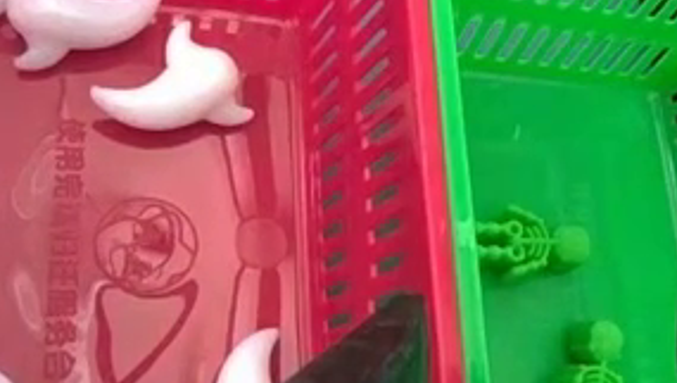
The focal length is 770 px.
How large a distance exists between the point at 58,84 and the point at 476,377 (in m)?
0.117

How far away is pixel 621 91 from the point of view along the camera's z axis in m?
0.226

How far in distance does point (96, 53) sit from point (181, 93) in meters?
0.024

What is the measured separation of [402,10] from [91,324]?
0.092 m

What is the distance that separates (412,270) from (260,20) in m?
0.090

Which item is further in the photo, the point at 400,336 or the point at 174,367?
the point at 174,367

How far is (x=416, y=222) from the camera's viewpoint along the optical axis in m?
0.144

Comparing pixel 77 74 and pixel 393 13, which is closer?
pixel 393 13

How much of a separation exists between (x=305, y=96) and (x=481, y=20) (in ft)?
0.162

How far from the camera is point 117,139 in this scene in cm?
18.6

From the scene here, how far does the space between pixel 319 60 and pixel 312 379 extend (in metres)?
0.126

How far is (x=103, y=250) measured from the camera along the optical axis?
17.7 cm

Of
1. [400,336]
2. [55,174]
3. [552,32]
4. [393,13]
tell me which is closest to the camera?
[400,336]

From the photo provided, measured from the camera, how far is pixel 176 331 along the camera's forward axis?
0.175m

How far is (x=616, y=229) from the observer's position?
0.210 meters

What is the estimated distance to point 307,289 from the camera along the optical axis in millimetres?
183

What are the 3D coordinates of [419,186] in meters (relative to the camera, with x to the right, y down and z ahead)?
(0.015, -0.001, 0.144)

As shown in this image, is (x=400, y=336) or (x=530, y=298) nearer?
(x=400, y=336)

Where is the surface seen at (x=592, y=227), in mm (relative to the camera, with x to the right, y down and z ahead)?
(71, 10, 208)

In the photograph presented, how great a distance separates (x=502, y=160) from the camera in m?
0.207

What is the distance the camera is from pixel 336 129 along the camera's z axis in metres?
0.182

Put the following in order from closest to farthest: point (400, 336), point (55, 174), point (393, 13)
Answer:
point (400, 336) → point (393, 13) → point (55, 174)

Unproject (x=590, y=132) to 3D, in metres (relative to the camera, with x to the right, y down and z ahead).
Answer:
(0.074, -0.018, 0.218)
